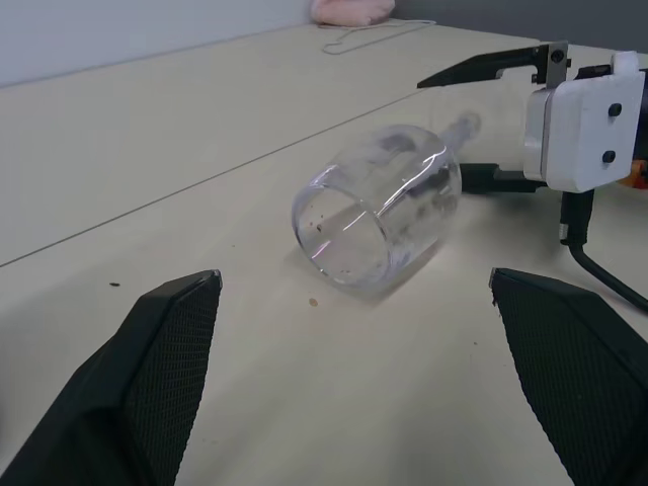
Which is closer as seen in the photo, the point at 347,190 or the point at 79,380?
the point at 79,380

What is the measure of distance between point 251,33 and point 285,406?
0.720 m

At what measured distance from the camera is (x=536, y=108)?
0.183m

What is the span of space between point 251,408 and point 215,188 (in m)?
0.174

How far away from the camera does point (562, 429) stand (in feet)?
0.243

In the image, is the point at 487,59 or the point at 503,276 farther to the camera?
the point at 487,59

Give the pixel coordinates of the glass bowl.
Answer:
[378,224]

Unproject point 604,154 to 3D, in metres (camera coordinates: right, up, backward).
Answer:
(0.124, 0.040, -0.178)

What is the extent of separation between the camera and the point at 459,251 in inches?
8.92

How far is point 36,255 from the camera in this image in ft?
0.763

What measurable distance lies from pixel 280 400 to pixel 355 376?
3.2cm

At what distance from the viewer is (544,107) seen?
179 mm

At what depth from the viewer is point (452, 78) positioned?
0.232 meters

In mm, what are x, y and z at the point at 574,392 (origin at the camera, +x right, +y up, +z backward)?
(44, -26, -71)

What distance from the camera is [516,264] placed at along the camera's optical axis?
215mm

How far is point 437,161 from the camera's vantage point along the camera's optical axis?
200mm

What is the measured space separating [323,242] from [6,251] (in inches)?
7.50

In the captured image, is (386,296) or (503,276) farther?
(386,296)
